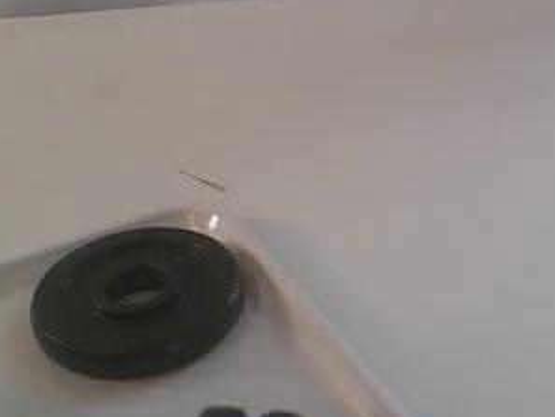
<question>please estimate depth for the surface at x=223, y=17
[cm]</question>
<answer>69.0 centimeters, roughly.</answer>
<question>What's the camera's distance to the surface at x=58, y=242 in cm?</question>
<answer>46.9 centimeters or so.</answer>
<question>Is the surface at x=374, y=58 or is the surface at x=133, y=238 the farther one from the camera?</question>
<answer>The surface at x=374, y=58 is deeper.</answer>
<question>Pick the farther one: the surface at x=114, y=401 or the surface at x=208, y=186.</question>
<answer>The surface at x=208, y=186 is further.</answer>
